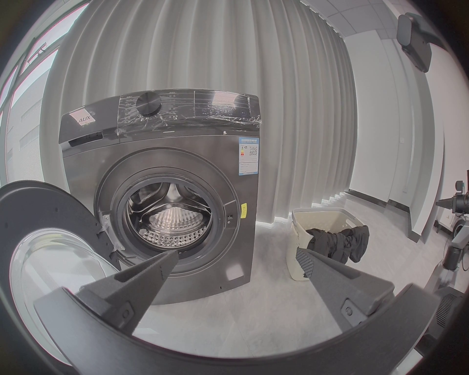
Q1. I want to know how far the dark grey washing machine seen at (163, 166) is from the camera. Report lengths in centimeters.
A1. Approximately 29.2 cm

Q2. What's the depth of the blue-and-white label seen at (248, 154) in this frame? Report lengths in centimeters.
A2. Approximately 35.8 cm

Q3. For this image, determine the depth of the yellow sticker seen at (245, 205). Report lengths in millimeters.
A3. Approximately 406 mm

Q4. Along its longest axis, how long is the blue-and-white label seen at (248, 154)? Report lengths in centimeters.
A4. Approximately 10.6 cm

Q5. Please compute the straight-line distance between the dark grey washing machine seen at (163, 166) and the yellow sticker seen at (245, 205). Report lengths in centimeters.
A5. Approximately 26.5 cm

